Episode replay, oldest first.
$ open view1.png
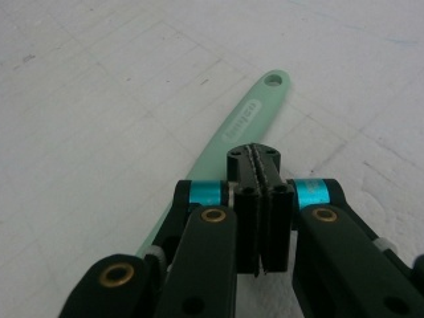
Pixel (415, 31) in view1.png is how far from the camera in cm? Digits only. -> 13.2
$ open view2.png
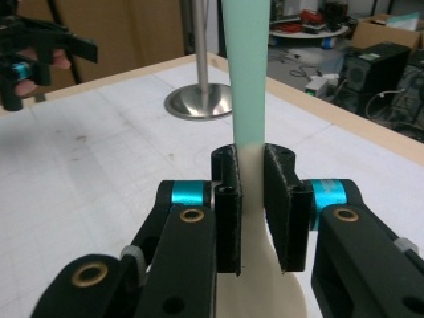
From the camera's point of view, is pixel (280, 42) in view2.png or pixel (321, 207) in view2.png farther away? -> pixel (280, 42) in view2.png
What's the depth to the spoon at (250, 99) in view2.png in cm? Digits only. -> 9.4
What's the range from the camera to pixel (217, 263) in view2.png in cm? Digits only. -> 8.1
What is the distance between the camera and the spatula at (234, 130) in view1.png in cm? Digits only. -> 10.6
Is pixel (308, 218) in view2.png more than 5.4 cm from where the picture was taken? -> Yes.
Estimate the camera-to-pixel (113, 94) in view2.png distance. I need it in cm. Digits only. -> 58.1
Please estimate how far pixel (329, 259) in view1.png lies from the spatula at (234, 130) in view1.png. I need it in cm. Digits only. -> 6.2
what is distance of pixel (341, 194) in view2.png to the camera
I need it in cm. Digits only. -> 7.7
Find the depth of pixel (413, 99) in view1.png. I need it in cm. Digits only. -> 11.3
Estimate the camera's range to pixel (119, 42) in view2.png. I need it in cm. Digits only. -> 179.5
